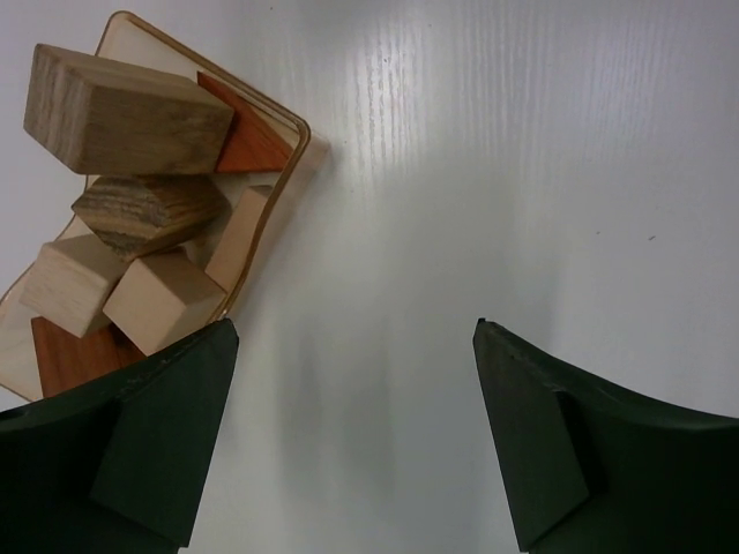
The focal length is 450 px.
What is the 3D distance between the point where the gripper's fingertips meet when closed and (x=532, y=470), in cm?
6.9

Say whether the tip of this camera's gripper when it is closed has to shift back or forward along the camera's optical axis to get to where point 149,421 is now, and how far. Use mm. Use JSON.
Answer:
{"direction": "back", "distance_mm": 54}

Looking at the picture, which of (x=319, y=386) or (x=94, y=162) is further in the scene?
(x=319, y=386)

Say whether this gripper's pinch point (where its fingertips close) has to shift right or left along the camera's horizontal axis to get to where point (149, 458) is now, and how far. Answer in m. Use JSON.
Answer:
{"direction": "left", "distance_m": 0.041}

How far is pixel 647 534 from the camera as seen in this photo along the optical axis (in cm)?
6.4

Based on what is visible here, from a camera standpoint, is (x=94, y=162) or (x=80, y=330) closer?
(x=94, y=162)

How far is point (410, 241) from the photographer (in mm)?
226

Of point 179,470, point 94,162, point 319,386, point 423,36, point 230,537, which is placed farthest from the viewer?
point 230,537

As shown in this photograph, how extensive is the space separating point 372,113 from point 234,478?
0.22m

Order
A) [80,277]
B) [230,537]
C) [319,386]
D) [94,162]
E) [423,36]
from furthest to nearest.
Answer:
[230,537] > [319,386] > [423,36] > [80,277] > [94,162]

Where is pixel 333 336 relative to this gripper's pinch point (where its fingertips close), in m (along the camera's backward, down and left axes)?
(-0.091, 0.013, 0.015)

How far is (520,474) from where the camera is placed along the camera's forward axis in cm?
10.9

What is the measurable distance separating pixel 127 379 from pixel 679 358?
0.25 meters

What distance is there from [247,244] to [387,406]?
0.376 ft

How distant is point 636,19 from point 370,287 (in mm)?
171

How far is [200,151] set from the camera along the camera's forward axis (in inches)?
7.45

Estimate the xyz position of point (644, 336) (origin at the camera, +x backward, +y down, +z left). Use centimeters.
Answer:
(-22.7, 3.0, -13.7)

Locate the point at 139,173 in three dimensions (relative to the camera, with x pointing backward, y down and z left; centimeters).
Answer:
(-17.0, -3.9, 8.9)

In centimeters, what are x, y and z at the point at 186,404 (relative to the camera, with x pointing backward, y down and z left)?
(-11.4, 3.2, 4.7)

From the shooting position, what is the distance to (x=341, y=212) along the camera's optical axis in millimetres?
225

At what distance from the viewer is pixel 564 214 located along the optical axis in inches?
8.54

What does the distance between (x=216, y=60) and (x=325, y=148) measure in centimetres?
6.6

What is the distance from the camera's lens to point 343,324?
0.24 m

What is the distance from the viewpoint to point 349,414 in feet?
0.82

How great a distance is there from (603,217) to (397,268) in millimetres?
102

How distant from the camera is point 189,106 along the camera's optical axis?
0.564 feet

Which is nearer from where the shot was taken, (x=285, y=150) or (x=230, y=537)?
(x=285, y=150)
